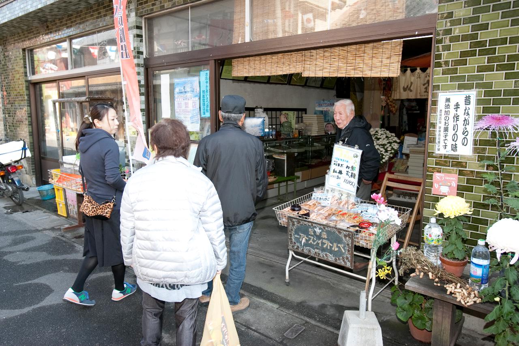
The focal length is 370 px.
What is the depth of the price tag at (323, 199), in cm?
462.9
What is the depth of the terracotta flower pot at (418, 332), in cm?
344.7
